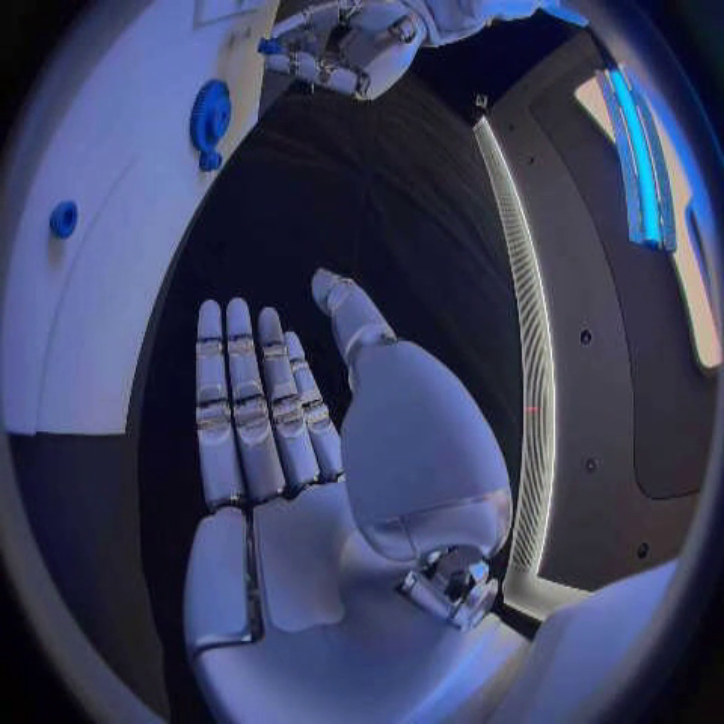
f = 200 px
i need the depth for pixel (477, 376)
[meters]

The depth of pixel (477, 376) is 0.934 meters.

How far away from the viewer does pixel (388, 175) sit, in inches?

The z-distance from the camera to pixel (388, 175) is 32.4 inches.

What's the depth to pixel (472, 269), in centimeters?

The distance from the camera to pixel (472, 269) is 105.9 centimeters.

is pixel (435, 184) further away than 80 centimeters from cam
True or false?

true

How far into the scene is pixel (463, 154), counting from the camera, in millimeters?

In this image, the depth of pixel (463, 154) is roughly 1395 millimeters.

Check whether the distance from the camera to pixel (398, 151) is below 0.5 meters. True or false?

false

